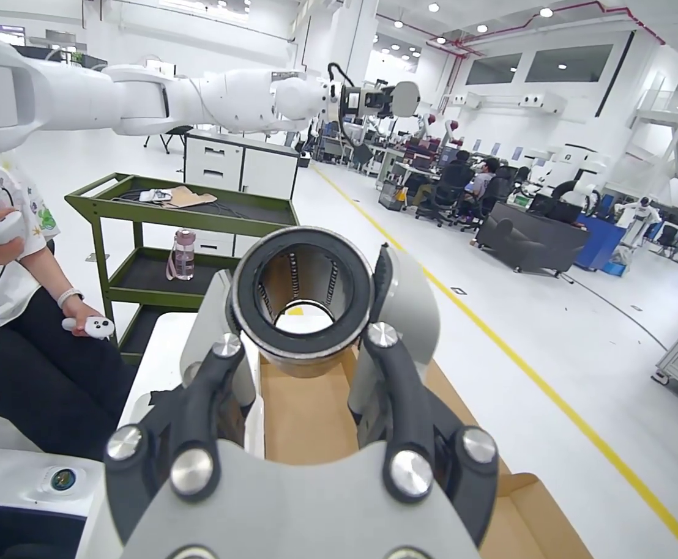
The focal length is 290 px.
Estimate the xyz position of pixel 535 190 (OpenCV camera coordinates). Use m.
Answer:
(2.223, -1.015, 3.335)

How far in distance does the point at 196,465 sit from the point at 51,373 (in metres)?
0.902

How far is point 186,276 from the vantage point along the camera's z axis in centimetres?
116.6

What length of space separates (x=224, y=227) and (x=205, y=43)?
6.932 m

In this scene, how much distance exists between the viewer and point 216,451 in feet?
0.198

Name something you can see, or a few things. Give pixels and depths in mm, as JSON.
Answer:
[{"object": "green cart", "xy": [117, 205], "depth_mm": 798}]

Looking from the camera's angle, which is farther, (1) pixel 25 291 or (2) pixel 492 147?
(2) pixel 492 147

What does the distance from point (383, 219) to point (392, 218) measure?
21.3 cm

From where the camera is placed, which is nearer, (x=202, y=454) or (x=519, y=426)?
(x=202, y=454)

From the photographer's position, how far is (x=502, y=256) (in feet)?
10.968

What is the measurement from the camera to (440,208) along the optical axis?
168.46 inches

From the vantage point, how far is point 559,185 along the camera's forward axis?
286.9 cm

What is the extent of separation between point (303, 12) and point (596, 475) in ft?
24.452

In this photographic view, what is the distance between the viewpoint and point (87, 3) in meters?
4.571

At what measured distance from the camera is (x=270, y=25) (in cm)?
553.5

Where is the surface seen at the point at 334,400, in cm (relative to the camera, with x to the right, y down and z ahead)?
(-1.3, 25.3, 62.4)

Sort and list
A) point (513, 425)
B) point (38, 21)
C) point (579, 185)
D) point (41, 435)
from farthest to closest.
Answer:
point (38, 21), point (579, 185), point (513, 425), point (41, 435)

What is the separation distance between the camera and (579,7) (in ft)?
14.436
